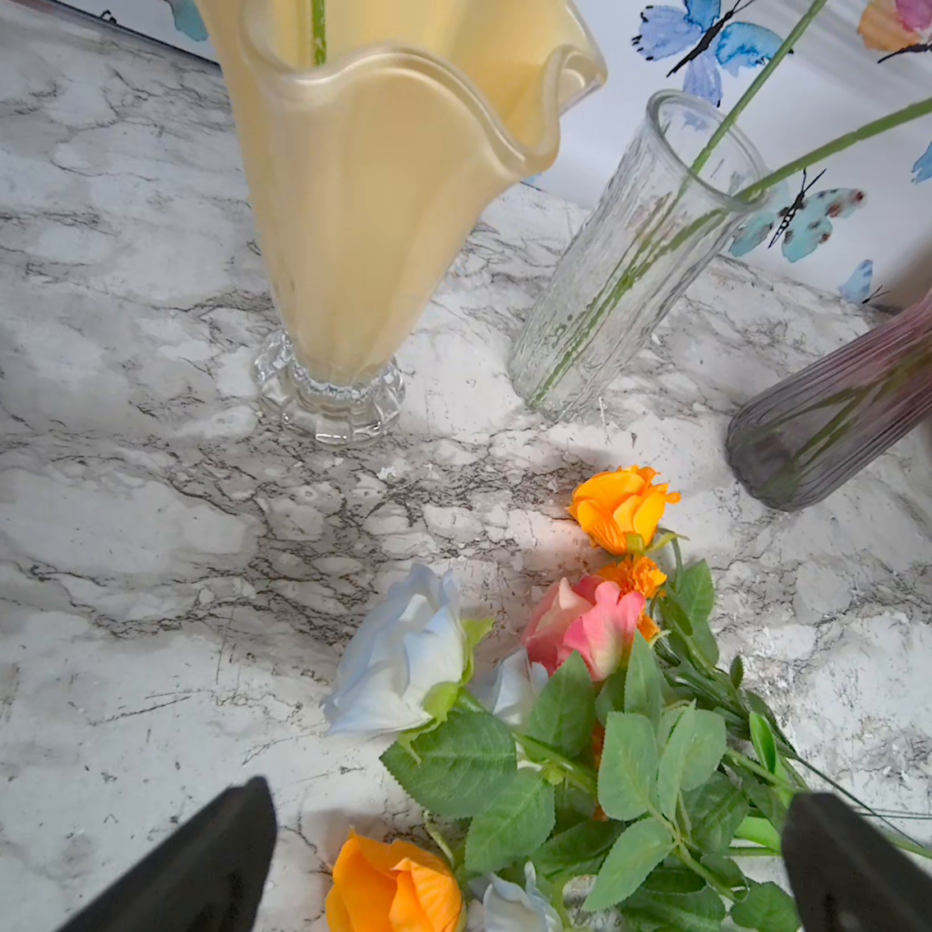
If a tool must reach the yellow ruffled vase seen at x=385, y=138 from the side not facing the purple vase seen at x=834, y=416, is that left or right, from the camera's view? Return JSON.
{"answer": "left"}
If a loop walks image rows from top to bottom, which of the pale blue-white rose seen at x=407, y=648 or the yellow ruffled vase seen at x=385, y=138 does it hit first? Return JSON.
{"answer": "the yellow ruffled vase"}
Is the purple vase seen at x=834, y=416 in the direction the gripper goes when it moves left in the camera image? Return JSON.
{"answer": "no"}
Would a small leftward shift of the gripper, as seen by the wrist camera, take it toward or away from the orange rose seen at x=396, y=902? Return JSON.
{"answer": "toward"}
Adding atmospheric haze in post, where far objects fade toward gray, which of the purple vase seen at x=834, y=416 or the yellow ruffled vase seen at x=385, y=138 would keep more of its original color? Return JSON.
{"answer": "the yellow ruffled vase"}
